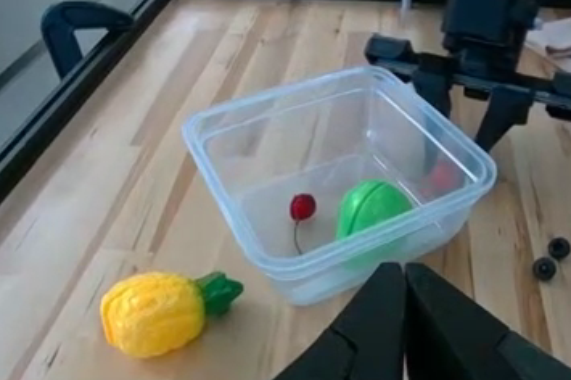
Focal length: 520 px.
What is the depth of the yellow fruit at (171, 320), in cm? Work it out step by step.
Physical span ~ 4.3 cm
Edge pixels: (171, 274), (171, 350)
Span in pixels = 350 - 274 = 76 px
Distance = focal length * physical span / span in pixels = 520 * 4.3 / 76 = 29.4 cm
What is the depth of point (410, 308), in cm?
8.6
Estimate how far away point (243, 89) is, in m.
0.527
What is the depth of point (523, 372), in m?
0.062
